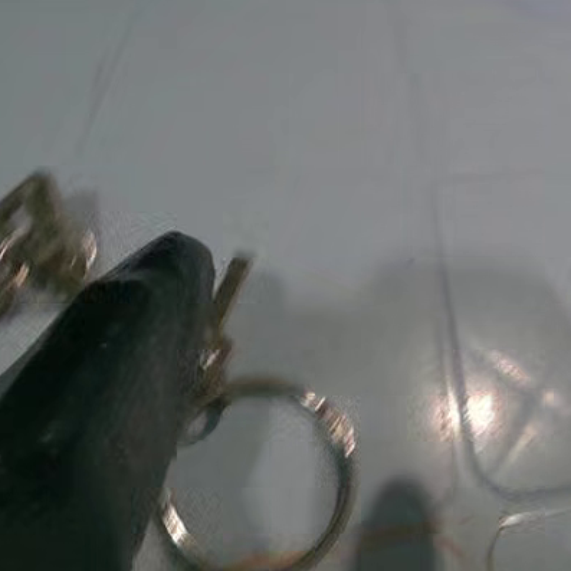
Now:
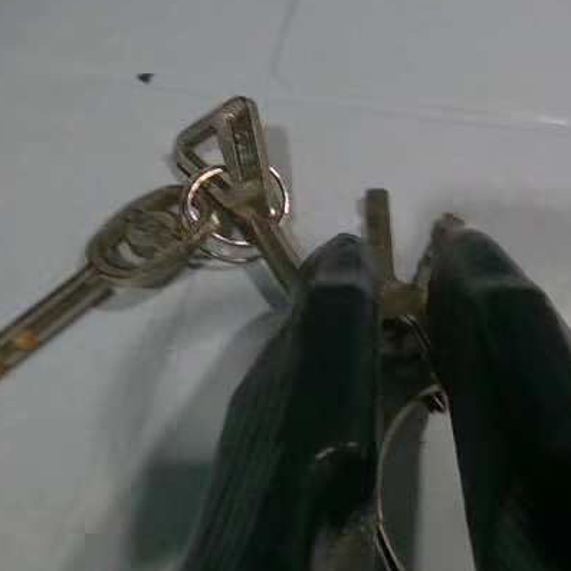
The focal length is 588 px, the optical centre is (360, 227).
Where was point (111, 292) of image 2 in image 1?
out of view
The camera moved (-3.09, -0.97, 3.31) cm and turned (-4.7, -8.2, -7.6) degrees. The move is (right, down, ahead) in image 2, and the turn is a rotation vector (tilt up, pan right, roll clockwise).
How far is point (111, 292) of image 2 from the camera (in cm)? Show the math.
Match in image 1: out of view, so can't triangulate
Estimated depth ≈ 10.9 cm
